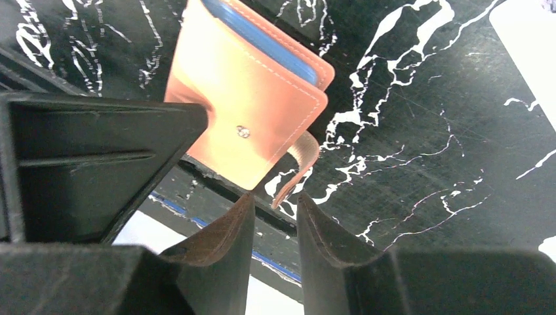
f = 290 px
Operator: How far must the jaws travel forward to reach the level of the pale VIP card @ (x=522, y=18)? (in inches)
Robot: ~0.6 in.
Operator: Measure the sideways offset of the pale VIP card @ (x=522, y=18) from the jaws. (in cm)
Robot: 8.5 cm right.
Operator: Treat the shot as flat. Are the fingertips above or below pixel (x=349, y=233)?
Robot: Above.
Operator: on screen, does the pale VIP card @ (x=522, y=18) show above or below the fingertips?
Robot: Above.
